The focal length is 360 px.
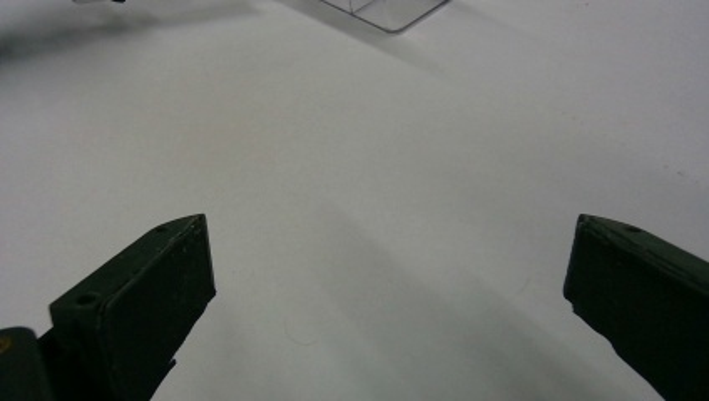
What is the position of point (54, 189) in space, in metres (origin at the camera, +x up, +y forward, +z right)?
(0.007, 0.202, -0.168)

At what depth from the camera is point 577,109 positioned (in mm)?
173

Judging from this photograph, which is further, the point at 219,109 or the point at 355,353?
the point at 219,109

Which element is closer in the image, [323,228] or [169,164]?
[323,228]

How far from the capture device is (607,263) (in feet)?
0.253

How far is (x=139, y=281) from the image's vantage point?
0.210ft

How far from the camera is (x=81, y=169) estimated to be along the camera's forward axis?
0.685 feet

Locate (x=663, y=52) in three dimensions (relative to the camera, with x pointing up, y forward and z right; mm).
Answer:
(76, 185, 159)

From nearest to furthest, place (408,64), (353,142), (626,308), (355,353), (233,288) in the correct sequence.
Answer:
(626,308) → (355,353) → (233,288) → (353,142) → (408,64)

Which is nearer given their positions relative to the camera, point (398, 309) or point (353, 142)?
point (398, 309)

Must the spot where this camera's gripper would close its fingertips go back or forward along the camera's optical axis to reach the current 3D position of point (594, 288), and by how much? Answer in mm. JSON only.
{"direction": "back", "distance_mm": 31}

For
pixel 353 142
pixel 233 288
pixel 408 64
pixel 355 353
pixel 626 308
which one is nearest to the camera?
pixel 626 308

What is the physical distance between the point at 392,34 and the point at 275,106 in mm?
90

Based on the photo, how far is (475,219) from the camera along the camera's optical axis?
0.489ft

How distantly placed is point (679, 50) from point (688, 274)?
0.606 feet

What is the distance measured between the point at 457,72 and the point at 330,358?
16.2 cm

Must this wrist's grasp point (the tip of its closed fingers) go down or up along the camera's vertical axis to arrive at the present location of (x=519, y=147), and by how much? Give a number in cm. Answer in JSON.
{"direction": "up", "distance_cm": 3.3}

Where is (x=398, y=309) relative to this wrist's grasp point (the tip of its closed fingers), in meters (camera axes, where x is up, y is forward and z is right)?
(-0.032, 0.021, 0.008)

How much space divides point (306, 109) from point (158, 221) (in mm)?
97

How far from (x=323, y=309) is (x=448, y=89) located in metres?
0.132

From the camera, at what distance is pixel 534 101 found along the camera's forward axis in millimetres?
181

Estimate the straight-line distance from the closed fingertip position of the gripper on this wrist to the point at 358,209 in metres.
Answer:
0.050

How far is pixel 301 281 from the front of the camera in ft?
0.480

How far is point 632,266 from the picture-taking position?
0.071 meters

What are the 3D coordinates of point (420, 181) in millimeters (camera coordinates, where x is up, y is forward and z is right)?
(9, 164, 30)

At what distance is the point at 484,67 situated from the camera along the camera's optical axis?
7.90 inches

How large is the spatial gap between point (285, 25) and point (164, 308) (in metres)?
0.242
